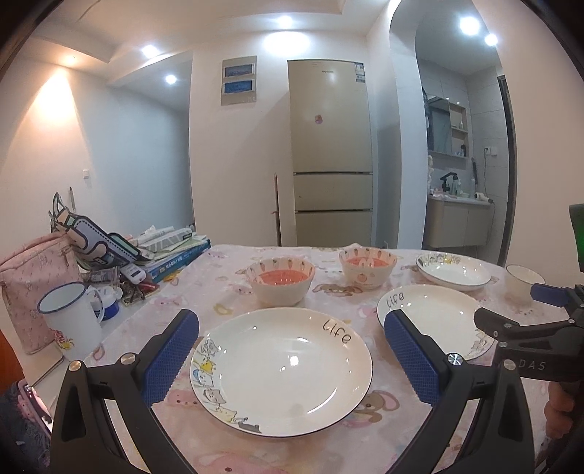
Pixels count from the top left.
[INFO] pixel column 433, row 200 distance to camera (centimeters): 149
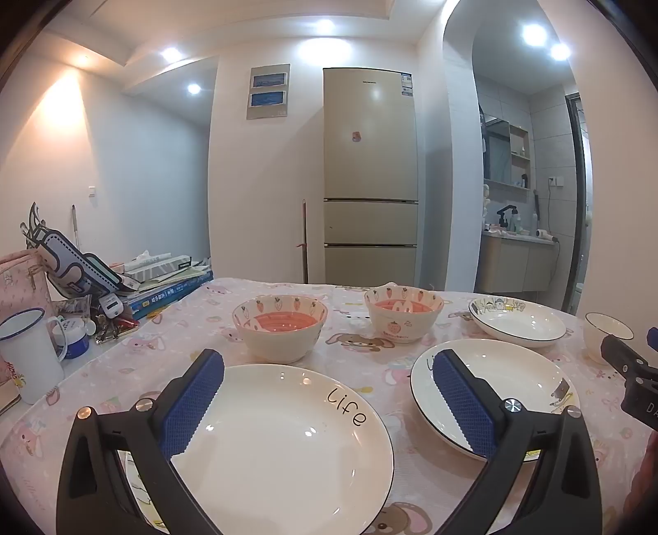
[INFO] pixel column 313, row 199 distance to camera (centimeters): 158
